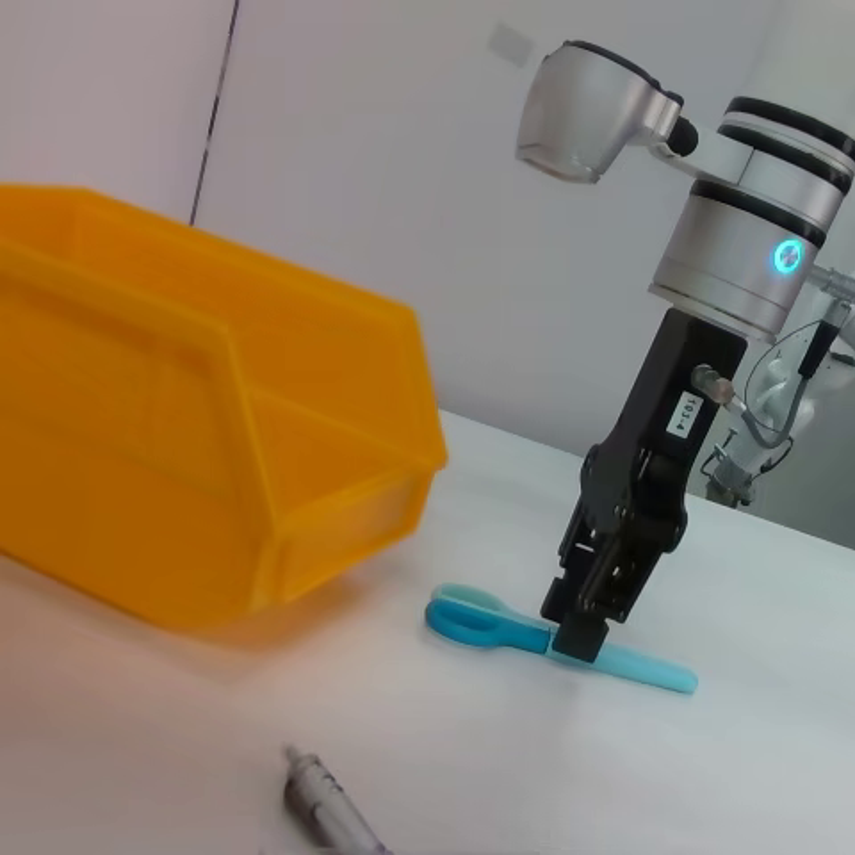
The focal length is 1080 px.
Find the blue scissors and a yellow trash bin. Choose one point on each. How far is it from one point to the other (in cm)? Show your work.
Blue scissors: pixel (483, 620), depth ≈ 45.7 cm
Yellow trash bin: pixel (162, 483), depth ≈ 37.4 cm
Offset in the image plane ≈ 12.1 cm
Depth offset = 45.7 − 37.4 = 8.3 cm
Total distance = √(offset in the image plane² + depth offset²) = √(12.1² + 8.3²) = 14.7 cm
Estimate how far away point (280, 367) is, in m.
0.491
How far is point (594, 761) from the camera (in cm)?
39.5
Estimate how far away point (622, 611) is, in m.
0.436
